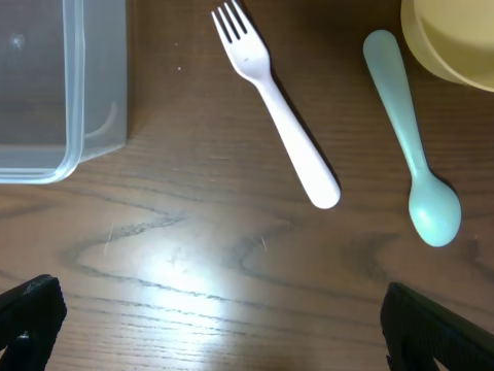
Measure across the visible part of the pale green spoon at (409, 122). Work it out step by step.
Actual size: about 15.7 cm
Edges: (383, 30), (445, 244)
Size in the image = sqrt((445 - 383)^2 + (244 - 30)^2) = 223 px
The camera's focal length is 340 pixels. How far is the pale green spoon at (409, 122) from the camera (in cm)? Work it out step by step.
Distance = focal length * actual size / size in the image = 340 * 15.7 / 223 = 23.9 cm
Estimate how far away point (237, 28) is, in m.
0.233
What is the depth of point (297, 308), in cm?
26.7
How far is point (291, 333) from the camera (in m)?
0.271
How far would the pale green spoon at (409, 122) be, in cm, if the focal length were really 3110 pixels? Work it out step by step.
Distance = focal length * actual size / size in the image = 3110 * 15.7 / 223 = 219.0 cm
